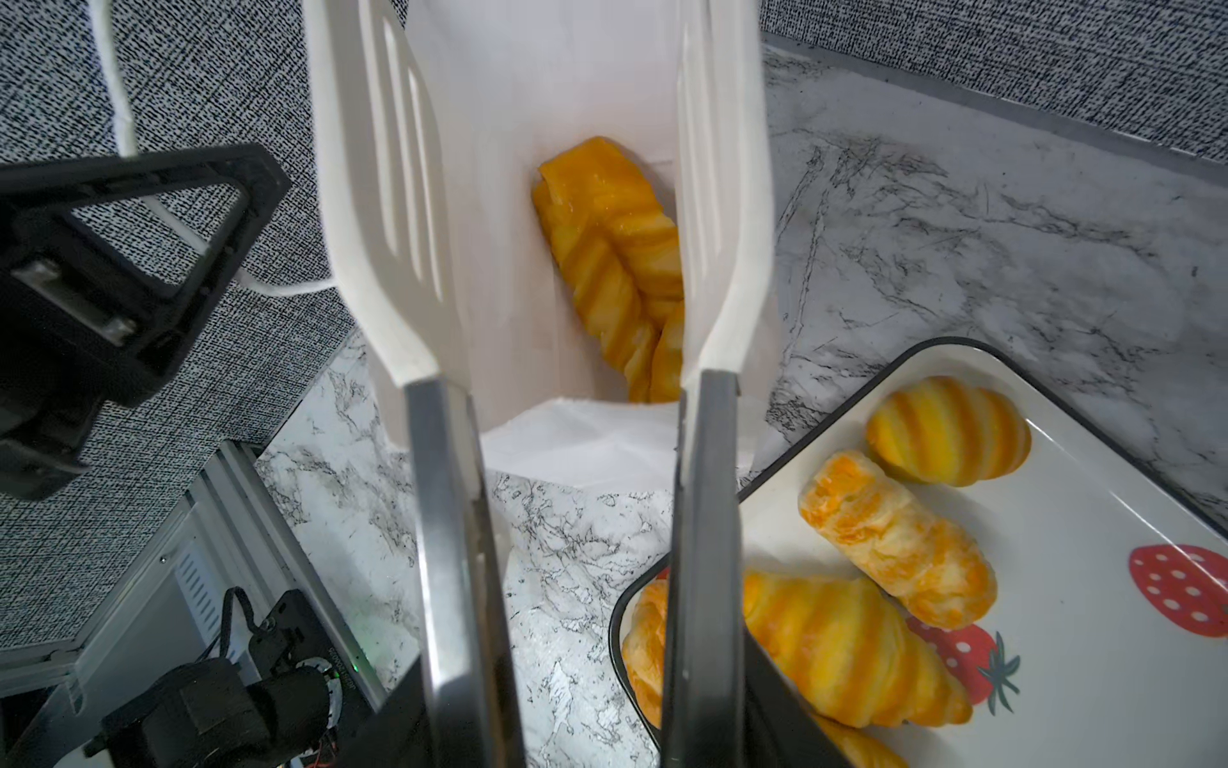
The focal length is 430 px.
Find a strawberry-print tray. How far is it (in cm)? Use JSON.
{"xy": [1089, 667], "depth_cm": 26.1}
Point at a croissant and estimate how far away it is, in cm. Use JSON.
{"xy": [910, 548], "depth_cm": 26.5}
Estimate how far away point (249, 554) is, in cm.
47.7
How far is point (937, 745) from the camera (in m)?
0.271
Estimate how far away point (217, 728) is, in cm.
29.3
